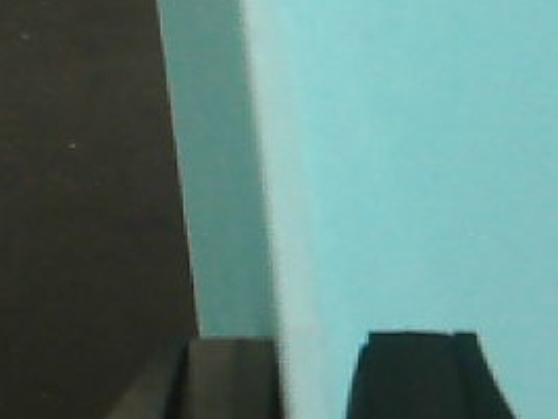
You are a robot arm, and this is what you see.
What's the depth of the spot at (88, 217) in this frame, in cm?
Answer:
64.8 centimetres
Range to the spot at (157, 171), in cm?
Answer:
68.2 centimetres
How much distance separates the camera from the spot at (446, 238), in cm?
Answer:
21.2 centimetres
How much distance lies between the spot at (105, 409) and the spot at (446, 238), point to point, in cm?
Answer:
37.5 centimetres
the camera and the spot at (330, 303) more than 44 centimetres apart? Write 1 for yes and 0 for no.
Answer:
0
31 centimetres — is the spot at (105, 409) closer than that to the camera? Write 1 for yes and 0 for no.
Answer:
0
